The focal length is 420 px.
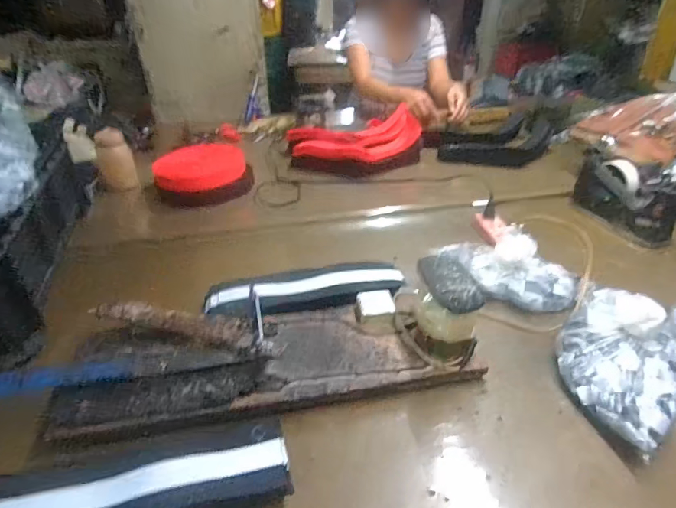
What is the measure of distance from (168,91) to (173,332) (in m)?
1.362

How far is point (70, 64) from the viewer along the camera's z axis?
6.427 feet

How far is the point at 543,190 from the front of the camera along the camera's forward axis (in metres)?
1.003

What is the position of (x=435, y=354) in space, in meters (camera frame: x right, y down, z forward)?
(0.125, 0.129, 0.543)

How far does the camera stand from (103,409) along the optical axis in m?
0.472

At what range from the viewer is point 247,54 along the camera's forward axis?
63.37 inches

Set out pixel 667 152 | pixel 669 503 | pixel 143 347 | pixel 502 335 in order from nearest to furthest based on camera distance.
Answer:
pixel 669 503, pixel 143 347, pixel 502 335, pixel 667 152

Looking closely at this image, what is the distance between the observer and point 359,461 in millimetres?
459

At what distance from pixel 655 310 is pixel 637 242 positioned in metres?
0.362

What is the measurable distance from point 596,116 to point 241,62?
1213 mm

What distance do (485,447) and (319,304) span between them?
0.289 m

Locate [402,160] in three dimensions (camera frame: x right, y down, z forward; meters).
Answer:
(0.181, -0.262, 1.187)

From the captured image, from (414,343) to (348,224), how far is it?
0.345 m

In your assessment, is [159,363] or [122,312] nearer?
[159,363]

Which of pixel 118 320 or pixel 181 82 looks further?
pixel 181 82

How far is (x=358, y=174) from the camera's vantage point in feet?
3.936

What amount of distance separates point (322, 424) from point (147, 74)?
156.2 centimetres

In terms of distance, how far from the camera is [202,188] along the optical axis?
108.2 centimetres

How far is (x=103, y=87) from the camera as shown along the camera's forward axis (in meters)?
1.851

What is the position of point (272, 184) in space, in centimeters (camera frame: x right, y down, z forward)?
(-16.1, -17.0, 104.3)

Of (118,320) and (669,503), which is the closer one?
(669,503)

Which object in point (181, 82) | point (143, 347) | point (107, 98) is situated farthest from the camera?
point (107, 98)

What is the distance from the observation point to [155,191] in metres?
1.147
